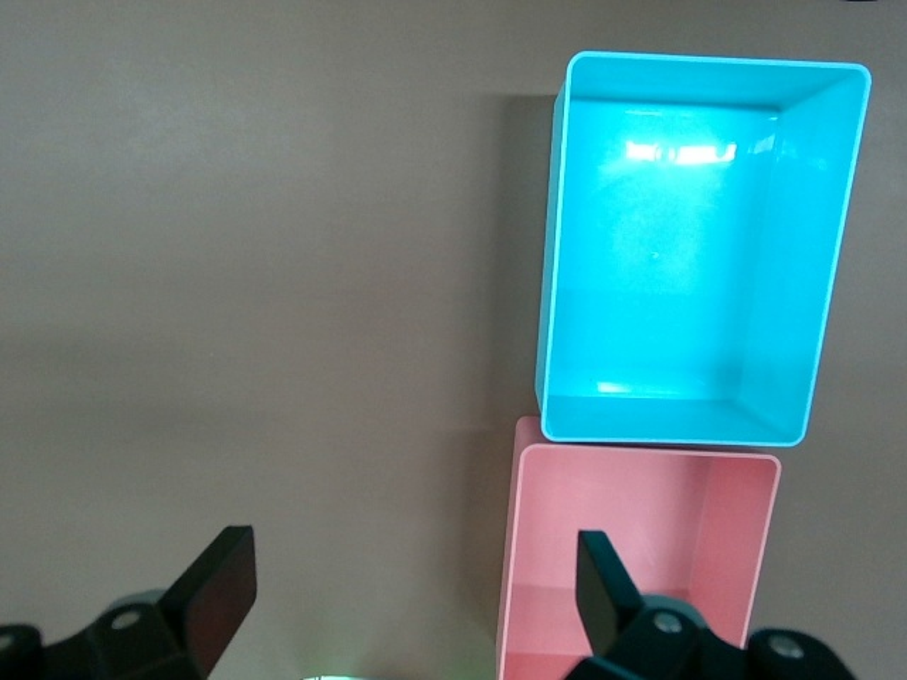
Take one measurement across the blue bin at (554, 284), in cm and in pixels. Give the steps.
Actual size ≈ 32.0 cm
Edge pixels: (688, 443), (715, 59)
Size in pixels = √((715 - 688)² + (443 - 59)²) = 385 px
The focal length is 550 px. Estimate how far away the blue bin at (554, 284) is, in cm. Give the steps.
Depth = focal length · actual size / size in pixels = 550 · 32.0 / 385 = 45.7 cm
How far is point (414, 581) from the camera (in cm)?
62.7
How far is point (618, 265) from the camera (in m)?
0.551
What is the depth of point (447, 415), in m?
0.583
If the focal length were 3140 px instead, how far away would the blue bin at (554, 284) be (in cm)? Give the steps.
Depth = focal length · actual size / size in pixels = 3140 · 32.0 / 385 = 261.0 cm
